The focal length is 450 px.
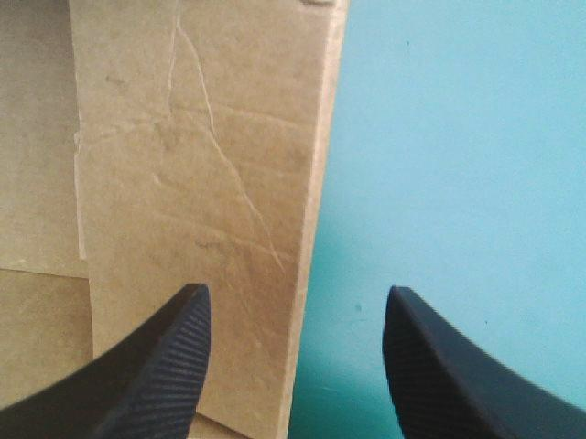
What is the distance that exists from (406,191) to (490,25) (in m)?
0.113

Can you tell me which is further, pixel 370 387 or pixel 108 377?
pixel 370 387

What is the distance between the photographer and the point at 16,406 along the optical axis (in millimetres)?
67

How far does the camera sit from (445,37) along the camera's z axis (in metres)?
0.279

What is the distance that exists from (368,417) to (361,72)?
0.213 m

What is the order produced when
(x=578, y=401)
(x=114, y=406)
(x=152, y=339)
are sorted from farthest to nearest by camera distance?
1. (x=578, y=401)
2. (x=152, y=339)
3. (x=114, y=406)

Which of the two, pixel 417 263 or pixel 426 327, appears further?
pixel 417 263

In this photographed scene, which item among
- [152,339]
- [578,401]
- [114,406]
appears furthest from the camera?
[578,401]

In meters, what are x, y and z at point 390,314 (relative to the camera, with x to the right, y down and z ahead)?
(0.025, 0.029, 0.114)

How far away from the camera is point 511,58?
27.8cm

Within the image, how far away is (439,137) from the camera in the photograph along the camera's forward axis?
279mm

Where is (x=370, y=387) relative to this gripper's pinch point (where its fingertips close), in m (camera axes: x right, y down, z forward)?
(0.047, 0.084, 0.158)

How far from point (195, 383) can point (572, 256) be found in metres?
0.256

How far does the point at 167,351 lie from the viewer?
0.087 meters

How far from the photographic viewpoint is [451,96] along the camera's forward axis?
279mm

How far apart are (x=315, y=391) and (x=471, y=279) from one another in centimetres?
11.8

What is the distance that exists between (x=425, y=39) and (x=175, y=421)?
0.845 ft

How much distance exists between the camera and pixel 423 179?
0.917ft

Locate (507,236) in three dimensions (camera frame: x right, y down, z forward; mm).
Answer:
(132, 23, 278)

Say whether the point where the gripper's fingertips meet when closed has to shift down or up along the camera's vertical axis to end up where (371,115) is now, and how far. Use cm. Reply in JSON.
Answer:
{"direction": "up", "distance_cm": 8.3}

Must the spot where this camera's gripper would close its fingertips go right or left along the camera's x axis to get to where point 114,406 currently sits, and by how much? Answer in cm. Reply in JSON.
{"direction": "left", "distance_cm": 2.7}

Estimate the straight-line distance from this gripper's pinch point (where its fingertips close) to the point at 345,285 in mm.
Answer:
163

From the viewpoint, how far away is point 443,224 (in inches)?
10.99

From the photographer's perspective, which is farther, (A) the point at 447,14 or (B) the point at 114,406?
(A) the point at 447,14

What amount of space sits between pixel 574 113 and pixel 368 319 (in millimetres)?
177

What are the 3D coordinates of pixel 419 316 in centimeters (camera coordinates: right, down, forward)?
(2.8, 2.6, 10.0)

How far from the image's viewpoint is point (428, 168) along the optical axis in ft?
0.917
